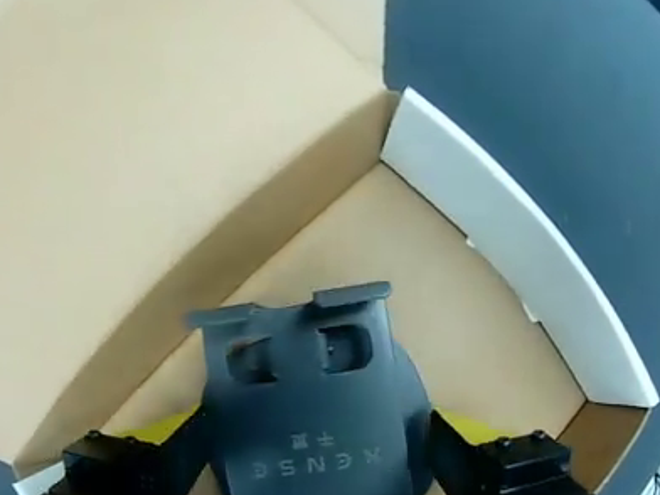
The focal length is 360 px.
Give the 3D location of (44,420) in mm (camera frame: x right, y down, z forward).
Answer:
(-98, 55, 81)

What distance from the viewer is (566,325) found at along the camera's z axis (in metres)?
0.110

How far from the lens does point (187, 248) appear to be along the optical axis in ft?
0.302

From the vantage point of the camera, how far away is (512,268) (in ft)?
0.396

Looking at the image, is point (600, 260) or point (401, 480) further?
point (600, 260)

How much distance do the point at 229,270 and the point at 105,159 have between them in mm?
55

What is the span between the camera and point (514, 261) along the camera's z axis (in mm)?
117

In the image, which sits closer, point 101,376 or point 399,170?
point 101,376

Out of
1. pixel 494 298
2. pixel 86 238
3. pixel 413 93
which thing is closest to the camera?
pixel 86 238

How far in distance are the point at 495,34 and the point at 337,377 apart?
0.202 metres

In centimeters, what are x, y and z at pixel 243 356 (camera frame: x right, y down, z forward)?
(-2.9, 3.6, 11.3)

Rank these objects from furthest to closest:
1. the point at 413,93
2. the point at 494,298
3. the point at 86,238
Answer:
1. the point at 494,298
2. the point at 413,93
3. the point at 86,238

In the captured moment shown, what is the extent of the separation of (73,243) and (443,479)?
0.426ft

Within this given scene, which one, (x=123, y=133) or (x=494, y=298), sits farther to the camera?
(x=494, y=298)

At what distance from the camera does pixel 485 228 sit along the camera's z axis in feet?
0.392

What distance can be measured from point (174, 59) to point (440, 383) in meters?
0.142

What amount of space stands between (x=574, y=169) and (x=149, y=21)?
0.622 ft

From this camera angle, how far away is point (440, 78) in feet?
0.502

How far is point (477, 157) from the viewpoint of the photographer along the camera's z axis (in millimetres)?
101

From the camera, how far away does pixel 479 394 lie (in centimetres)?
12.0

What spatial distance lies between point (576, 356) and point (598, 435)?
0.114ft

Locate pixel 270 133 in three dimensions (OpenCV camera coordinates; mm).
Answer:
(-16, -32, 96)

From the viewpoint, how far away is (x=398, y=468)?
0.099 meters
